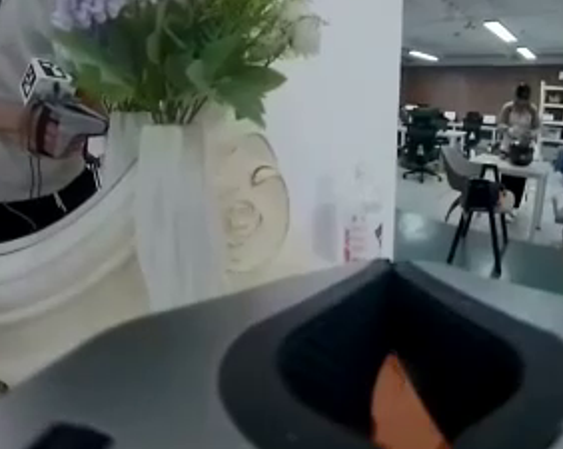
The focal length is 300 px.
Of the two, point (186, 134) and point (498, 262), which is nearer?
point (186, 134)

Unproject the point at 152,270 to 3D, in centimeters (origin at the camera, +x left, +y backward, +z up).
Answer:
(10.4, -26.6, -4.0)

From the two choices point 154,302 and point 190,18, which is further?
point 154,302

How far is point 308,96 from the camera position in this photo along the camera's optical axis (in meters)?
0.436

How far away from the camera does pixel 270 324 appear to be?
8.0 centimetres

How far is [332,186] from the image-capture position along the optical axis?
0.536 metres

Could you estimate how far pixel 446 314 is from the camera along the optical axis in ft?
0.260

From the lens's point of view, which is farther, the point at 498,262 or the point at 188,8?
the point at 498,262

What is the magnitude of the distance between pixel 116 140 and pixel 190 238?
0.188 meters

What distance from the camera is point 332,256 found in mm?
568

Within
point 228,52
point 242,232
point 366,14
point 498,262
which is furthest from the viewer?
point 498,262

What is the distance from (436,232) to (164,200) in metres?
2.731

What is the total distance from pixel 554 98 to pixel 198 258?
542.8 cm

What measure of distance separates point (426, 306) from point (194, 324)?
64mm

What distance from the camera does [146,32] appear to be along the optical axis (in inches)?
7.01

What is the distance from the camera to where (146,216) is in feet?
0.816

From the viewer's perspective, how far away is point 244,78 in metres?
0.224

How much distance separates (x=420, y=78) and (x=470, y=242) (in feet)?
10.605

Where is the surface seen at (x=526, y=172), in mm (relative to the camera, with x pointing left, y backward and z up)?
(-2164, -2136, 322)

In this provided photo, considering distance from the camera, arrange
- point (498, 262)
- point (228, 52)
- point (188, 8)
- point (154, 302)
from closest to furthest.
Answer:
point (188, 8) < point (228, 52) < point (154, 302) < point (498, 262)

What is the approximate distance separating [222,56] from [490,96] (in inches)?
199.87

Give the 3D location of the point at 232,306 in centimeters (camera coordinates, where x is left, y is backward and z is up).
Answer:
(1.4, -9.0, -2.2)

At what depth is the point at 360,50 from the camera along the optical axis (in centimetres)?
47.3
